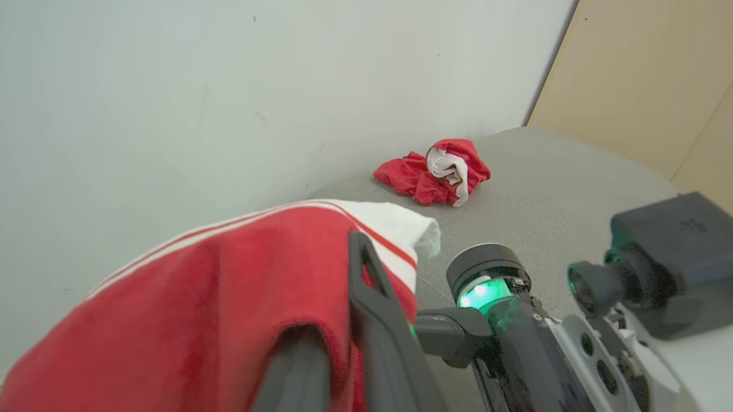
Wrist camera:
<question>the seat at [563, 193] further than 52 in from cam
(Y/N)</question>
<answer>N.</answer>
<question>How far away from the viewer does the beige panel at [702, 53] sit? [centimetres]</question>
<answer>130.3 cm.</answer>
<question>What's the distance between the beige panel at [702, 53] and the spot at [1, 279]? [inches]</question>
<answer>79.0 in.</answer>
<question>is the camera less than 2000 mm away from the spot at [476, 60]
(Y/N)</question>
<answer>Y.</answer>
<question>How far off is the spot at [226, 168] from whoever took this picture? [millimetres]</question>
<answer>652 mm.</answer>
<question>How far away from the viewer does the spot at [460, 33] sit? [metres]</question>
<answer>1.022 m.</answer>
